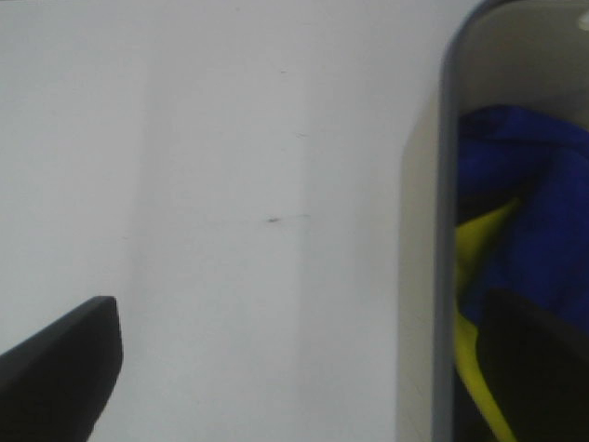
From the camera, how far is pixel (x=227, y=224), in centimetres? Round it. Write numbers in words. forty-five centimetres
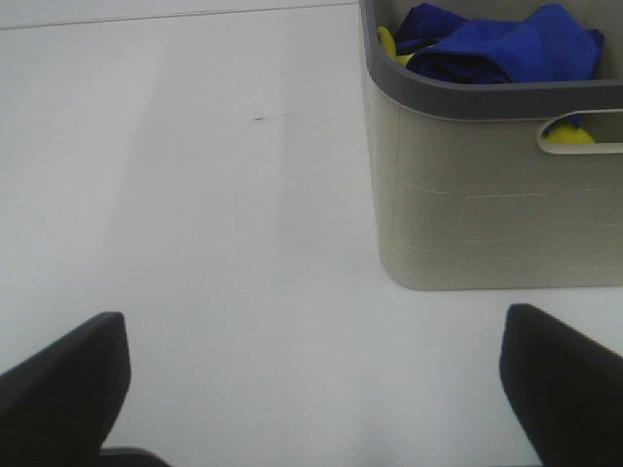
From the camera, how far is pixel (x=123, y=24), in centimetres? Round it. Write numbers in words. sixty-nine centimetres
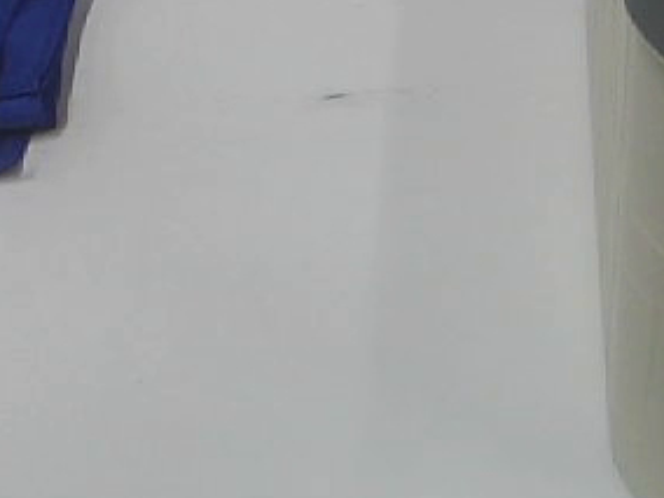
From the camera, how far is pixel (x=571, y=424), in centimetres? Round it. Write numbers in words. forty-two centimetres
